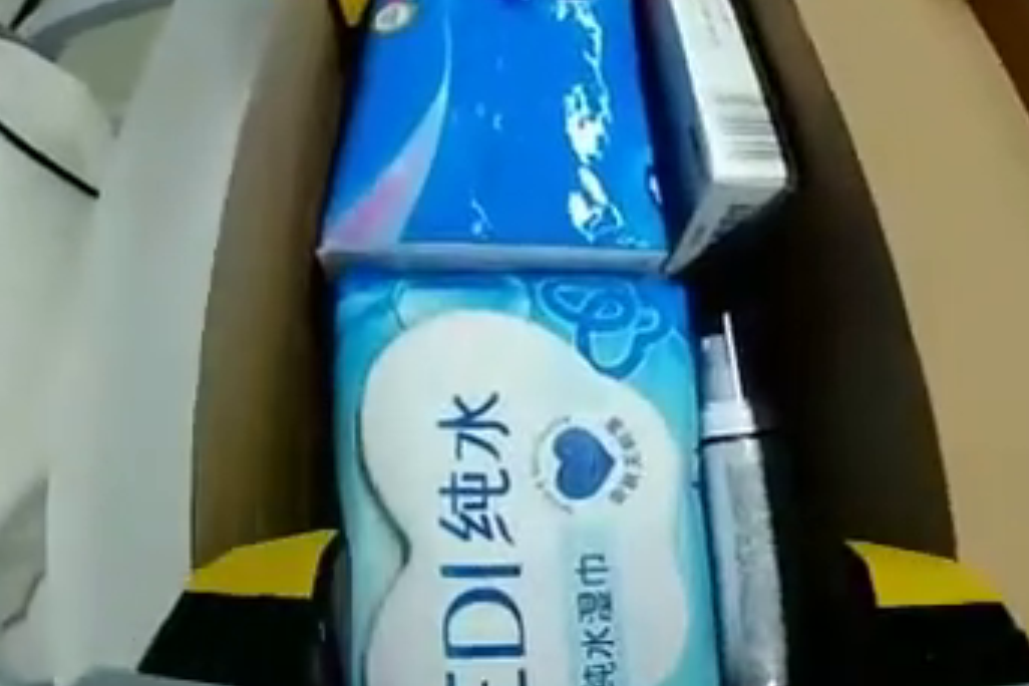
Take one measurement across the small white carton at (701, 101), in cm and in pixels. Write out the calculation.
True span ≈ 3.3 cm
Edges: (662, 105), (764, 95)
Apparent span = √((764 - 662)² + (105 - 95)²) = 102 px
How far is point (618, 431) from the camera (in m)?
0.142
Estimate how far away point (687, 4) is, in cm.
20.8
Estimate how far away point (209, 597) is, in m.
0.076
